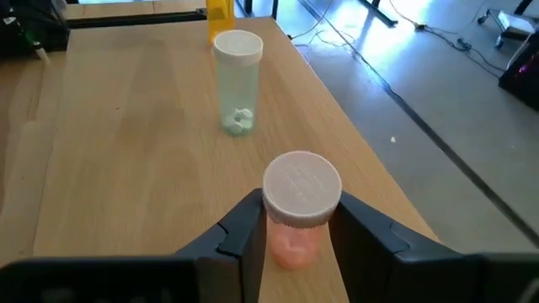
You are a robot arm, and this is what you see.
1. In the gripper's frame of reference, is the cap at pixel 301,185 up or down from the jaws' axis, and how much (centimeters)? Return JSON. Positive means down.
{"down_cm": -1.7}
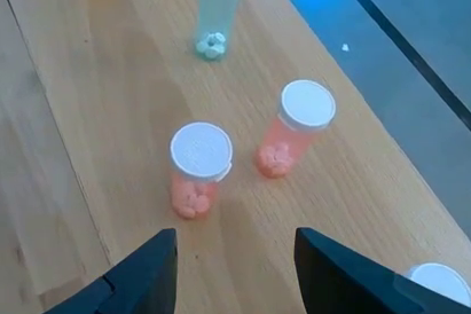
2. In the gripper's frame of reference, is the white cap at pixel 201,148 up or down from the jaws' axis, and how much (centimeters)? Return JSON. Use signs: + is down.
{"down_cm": -1.3}
